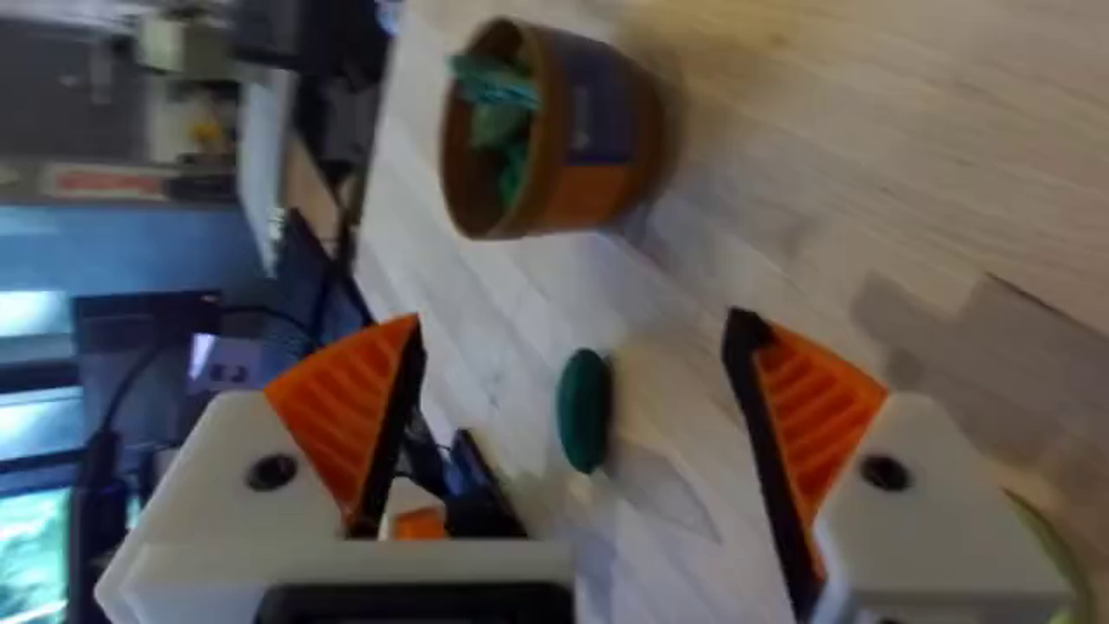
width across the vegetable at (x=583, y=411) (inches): 1.5
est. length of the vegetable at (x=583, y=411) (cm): 8.7
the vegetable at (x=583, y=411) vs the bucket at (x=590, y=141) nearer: bucket
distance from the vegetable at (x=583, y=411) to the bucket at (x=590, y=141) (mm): 185
